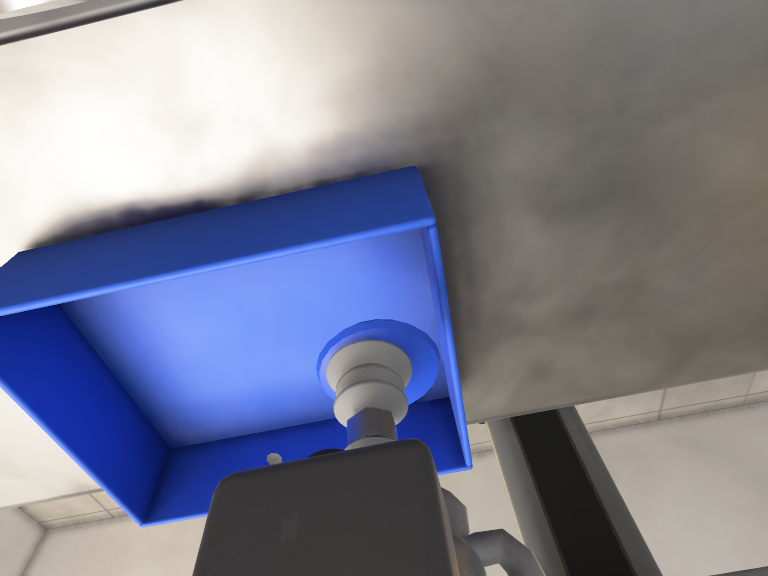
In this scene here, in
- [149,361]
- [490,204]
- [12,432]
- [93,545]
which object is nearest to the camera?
[490,204]

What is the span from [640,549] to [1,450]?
912 mm

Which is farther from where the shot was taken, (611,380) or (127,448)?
(611,380)

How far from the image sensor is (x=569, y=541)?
813mm

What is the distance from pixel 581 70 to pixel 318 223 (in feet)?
0.340

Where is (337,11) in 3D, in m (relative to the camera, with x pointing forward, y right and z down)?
(0.141, -0.014, -0.085)

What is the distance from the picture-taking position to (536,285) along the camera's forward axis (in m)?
0.207

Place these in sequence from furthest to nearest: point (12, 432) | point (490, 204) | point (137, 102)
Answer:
point (12, 432) → point (490, 204) → point (137, 102)

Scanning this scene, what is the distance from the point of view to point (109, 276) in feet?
0.477

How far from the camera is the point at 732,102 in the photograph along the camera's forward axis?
16.5 cm

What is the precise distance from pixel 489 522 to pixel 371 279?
1.546m

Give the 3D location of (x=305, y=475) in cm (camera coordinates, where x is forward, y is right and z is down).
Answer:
(6.2, -1.1, 2.6)

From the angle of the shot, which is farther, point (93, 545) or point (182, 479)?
point (93, 545)

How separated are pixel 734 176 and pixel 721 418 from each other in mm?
1853

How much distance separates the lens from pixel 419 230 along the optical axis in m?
0.184

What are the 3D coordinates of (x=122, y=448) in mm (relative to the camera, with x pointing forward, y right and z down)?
(212, -121, 74)

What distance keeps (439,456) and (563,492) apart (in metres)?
0.808

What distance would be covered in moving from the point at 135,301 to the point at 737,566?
5.589 ft

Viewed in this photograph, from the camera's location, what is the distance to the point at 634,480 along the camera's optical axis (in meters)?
1.508

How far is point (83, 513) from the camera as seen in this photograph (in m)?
1.765

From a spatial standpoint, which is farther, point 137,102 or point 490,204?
point 490,204

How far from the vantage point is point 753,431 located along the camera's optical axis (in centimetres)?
156.0

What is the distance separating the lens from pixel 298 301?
200 mm
